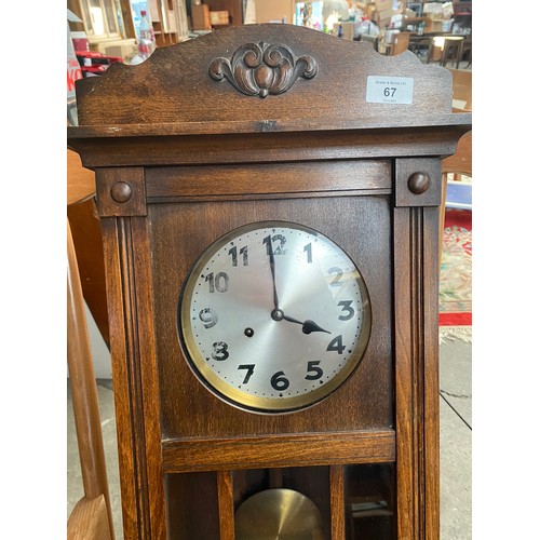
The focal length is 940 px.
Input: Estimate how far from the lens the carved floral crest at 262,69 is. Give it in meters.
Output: Close to 0.911m.
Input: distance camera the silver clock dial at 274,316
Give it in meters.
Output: Somewhere near 0.966m.
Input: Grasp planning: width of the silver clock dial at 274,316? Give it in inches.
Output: My estimate is 7.6in.
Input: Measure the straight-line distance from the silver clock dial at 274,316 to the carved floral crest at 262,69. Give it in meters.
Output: That's roughly 0.249m.
